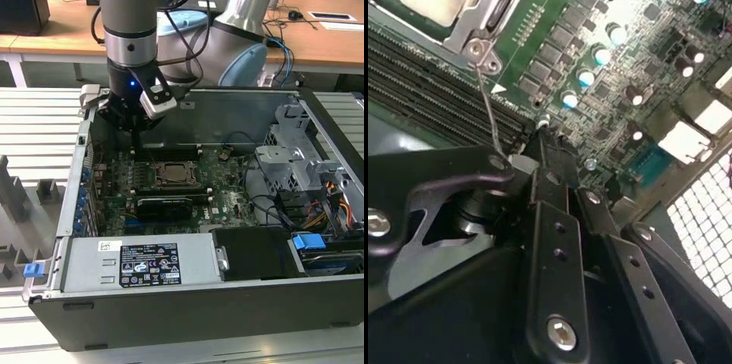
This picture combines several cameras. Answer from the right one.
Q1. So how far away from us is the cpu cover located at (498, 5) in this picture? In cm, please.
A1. 17.3 centimeters.

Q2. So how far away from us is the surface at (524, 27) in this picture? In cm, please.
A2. 18.4 centimeters.

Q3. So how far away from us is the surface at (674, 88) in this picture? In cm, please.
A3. 20.6 centimeters.

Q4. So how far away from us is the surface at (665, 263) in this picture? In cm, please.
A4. 10.8 centimeters.

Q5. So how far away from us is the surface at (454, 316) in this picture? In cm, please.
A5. 6.4 centimeters.

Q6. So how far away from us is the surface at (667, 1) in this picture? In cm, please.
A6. 18.0 centimeters.

